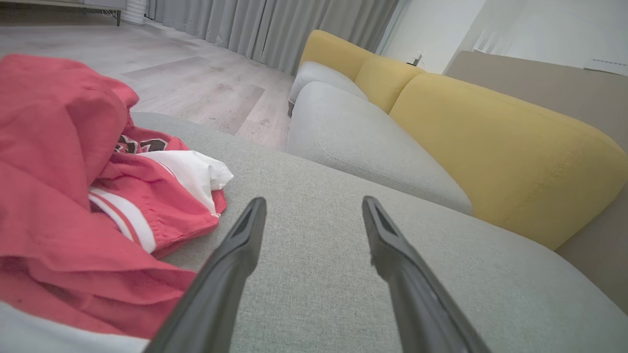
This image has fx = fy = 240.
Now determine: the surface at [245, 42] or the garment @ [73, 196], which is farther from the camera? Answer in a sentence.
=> Of the surface at [245, 42] and the garment @ [73, 196], the one farther from the camera is the surface at [245, 42].
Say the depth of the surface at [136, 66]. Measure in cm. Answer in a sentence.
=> The picture puts the surface at [136, 66] at a depth of 148 cm.
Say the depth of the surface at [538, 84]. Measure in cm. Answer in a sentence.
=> The camera's distance to the surface at [538, 84] comes out to 103 cm.
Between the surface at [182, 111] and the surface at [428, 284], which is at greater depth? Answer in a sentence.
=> Depth comparison of the surface at [182, 111] and the surface at [428, 284]: the farther is the surface at [182, 111].
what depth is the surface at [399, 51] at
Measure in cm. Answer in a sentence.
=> By my estimate, the surface at [399, 51] is 257 cm from the camera.
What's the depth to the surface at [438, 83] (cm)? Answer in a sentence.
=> The surface at [438, 83] lies at roughly 125 cm from the camera.
